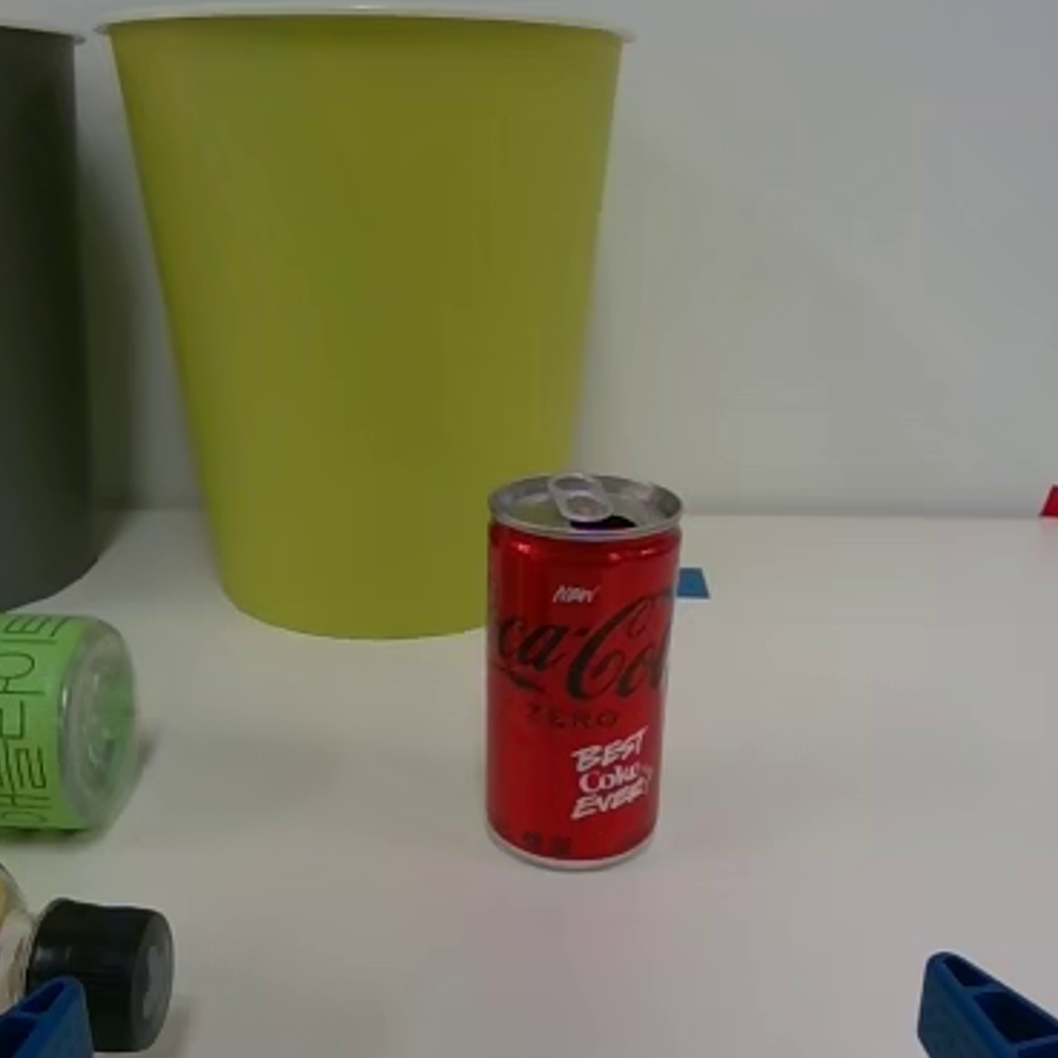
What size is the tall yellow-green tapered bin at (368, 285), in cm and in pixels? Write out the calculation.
Real span ≈ 22.6 cm
Edges: (354, 635), (364, 13)
Span in pixels = √((364 - 354)² + (635 - 13)²) = 622 px
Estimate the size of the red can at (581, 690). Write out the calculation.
Real span ≈ 11.1 cm
Edges: (577, 867), (587, 477)
Span in pixels = √((587 - 577)² + (867 - 477)²) = 390 px
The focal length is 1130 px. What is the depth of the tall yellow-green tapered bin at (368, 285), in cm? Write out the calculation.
Distance = focal length × real span / span in pixels = 1130 × 22.6 / 622 = 41.1 cm
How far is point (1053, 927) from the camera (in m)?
0.309
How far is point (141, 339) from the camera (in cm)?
57.0
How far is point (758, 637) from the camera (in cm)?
47.9
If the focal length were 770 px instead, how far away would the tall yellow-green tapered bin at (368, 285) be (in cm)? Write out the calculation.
Distance = focal length × real span / span in pixels = 770 × 22.6 / 622 = 28.0 cm
